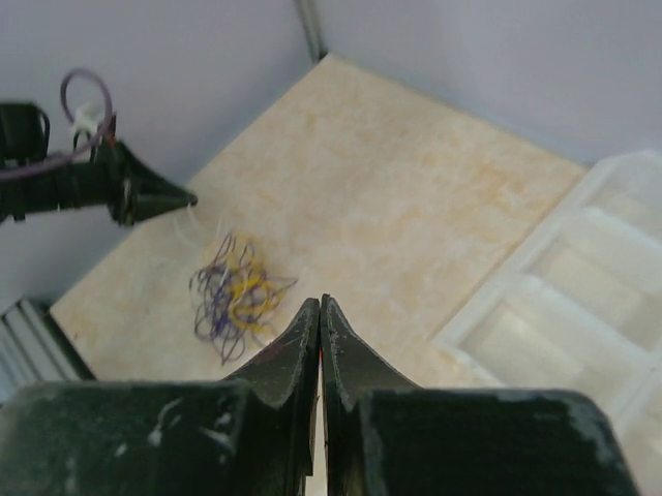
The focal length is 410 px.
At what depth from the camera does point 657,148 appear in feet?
1.69

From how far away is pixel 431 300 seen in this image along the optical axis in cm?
54.9

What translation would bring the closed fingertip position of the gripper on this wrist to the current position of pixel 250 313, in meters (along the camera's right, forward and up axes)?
(-0.113, 0.441, -0.070)

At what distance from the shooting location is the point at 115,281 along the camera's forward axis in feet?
2.18

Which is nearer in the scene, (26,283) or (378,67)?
(26,283)

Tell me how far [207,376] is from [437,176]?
45.4cm

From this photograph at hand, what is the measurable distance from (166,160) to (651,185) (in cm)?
75.7

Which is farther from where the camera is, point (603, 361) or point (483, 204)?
point (483, 204)

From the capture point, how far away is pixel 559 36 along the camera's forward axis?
0.50 metres

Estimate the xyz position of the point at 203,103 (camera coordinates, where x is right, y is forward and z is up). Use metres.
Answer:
(-0.232, 0.733, 0.268)

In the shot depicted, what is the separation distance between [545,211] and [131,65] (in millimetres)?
647

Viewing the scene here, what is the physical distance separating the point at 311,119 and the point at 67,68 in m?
0.38

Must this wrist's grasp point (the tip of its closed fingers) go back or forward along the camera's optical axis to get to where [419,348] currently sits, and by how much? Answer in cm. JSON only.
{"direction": "forward", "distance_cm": 37.3}

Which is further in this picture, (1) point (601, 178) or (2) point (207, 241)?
(2) point (207, 241)

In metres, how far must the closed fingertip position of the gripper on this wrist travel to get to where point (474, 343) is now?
0.41

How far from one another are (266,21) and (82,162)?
0.45m

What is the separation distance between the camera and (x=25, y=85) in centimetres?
52.2

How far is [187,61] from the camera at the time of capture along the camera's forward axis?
0.67 metres

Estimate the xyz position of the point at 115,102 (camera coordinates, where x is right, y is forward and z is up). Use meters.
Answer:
(-0.331, 0.617, 0.229)

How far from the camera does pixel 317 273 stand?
0.60 m

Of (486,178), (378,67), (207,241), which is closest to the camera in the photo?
(486,178)

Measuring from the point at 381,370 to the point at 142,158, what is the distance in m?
0.73

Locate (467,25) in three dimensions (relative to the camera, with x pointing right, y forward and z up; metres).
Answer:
(0.195, 0.574, 0.324)

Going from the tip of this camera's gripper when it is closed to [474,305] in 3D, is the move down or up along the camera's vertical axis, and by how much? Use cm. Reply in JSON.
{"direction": "down", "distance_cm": 4.6}

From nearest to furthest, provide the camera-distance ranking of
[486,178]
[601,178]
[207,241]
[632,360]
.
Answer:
1. [632,360]
2. [601,178]
3. [486,178]
4. [207,241]

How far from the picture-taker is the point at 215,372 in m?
0.56

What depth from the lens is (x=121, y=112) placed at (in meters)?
0.63
